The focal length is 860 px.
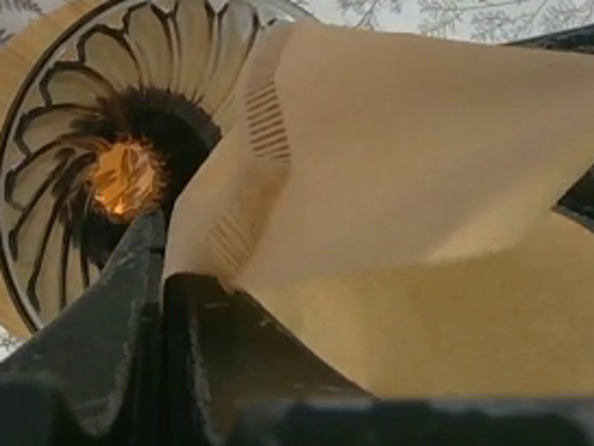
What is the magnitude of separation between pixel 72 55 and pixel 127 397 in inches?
5.81

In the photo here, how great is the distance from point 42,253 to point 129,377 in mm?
153

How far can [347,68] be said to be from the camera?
14.2 cm

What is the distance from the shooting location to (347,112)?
0.137 metres

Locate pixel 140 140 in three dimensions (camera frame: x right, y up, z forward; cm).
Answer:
(-5.1, 2.7, 27.1)

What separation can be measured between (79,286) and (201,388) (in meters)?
0.172

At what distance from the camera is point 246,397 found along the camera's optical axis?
7.6 cm

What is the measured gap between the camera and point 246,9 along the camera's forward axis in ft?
0.720

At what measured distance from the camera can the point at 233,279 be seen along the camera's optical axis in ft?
0.375

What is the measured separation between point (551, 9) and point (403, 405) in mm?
520

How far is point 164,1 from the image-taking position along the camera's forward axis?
206 millimetres

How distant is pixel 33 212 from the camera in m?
0.221

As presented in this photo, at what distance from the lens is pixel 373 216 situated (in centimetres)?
12.4

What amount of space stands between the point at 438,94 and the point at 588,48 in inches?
0.87

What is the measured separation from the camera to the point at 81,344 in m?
0.088

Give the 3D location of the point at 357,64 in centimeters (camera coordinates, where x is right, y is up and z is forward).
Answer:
(1.0, 2.6, 14.1)

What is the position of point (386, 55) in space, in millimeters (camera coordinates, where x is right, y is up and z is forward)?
(14, 27, 141)
